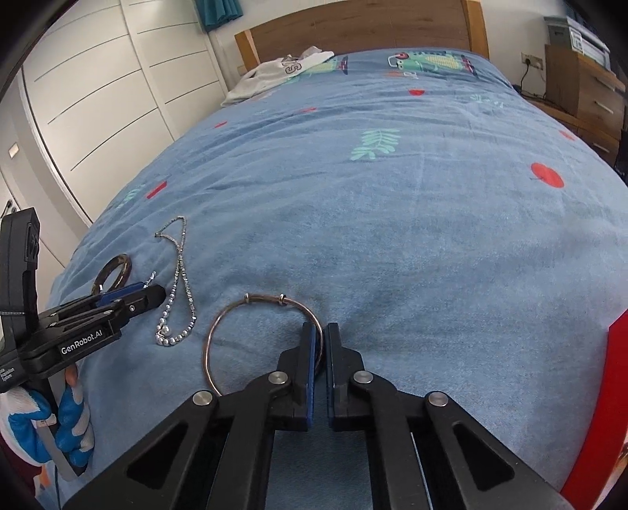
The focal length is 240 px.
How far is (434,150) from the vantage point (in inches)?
8.21

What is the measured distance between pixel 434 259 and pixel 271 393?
0.108m

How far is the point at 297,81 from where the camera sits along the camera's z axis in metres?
0.835

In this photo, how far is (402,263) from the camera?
12.9cm

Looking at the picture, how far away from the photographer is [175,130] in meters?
1.090

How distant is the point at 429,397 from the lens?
62 millimetres

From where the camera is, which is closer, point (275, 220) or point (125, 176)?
point (275, 220)

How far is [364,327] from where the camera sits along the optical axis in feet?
0.365

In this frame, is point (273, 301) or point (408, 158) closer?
point (273, 301)

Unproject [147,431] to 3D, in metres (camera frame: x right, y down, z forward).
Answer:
(-0.104, 0.099, 0.092)

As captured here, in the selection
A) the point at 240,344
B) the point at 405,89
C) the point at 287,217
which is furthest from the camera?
the point at 405,89

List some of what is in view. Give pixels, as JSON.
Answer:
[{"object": "thin silver bangle", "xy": [220, 325]}, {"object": "red box", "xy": [612, 392]}]

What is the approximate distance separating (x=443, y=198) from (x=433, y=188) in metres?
0.015

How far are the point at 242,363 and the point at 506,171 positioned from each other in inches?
10.47

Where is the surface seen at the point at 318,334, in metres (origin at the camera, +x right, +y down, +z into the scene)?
(-0.001, 0.033, 0.114)

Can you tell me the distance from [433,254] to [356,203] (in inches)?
2.81

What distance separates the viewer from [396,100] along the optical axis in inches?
14.24

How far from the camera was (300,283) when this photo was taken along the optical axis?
138mm
